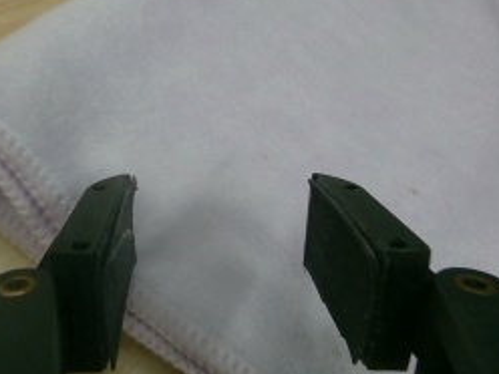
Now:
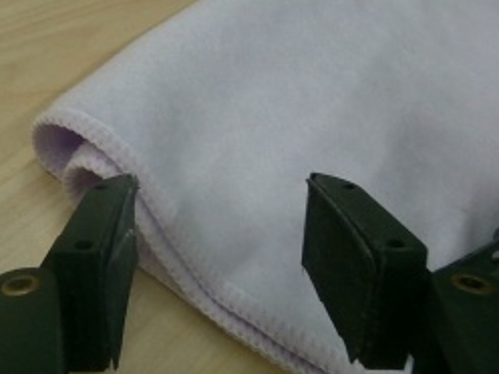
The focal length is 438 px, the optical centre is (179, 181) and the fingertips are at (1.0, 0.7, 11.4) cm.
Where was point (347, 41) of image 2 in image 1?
[295, 13]
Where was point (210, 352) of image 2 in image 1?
out of view
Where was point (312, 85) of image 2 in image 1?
[252, 60]
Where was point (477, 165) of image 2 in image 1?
[438, 147]
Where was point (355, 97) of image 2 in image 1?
[299, 73]
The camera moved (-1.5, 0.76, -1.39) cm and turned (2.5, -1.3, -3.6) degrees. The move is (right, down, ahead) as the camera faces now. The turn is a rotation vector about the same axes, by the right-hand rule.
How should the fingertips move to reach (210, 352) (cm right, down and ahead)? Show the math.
Same point in image 1: out of view, so can't triangulate
Depth ~ 12.6 cm
Right of the camera = (x - centre x) * depth / focal length = (210 - 179) * 12.6 / 438 = 0.9 cm
Down from the camera = (y - centre y) * depth / focal length = (352 - 181) * 12.6 / 438 = 4.9 cm
From the fingertips = (right, down, depth) - fingertips = (0.9, 4.9, 12.6) - (1.0, 0.7, 11.4) = (-0.1, 4.2, 1.2) cm
Between the fingers? no
